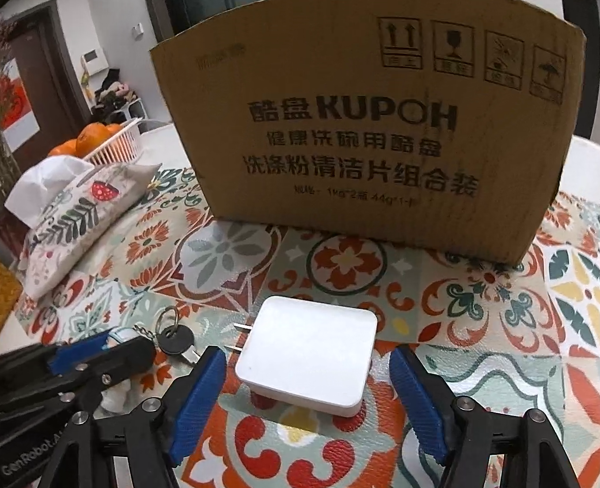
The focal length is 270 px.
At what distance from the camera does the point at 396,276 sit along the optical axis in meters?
0.148

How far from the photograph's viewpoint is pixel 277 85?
0.116 metres

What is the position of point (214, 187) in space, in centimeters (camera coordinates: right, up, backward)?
(-6.2, 4.2, -19.0)

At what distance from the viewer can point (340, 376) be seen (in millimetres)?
92

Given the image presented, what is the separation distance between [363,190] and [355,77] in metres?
0.063

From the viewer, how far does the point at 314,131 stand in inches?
5.08

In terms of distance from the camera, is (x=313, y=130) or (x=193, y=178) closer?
(x=313, y=130)

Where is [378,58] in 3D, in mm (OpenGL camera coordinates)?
(31, 78, -90)

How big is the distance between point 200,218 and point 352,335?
18.0 centimetres

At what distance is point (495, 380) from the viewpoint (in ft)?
0.301

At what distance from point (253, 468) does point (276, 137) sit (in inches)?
6.41

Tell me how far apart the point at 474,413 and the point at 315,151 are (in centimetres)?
13.5

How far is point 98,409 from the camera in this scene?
0.364 feet

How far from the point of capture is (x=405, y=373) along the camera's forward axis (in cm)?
8.9

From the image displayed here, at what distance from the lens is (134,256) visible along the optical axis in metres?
0.214

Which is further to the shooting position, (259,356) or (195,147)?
(195,147)

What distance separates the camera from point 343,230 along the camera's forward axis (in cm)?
17.3

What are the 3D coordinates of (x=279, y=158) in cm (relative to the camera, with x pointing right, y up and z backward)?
(-1.1, 4.9, -15.0)

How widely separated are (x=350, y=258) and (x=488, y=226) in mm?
86

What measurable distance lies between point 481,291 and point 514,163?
0.074 metres

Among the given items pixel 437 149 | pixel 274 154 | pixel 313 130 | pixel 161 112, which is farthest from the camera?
pixel 161 112

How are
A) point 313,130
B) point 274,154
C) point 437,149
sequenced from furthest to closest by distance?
point 274,154, point 313,130, point 437,149

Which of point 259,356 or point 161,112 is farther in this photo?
point 161,112
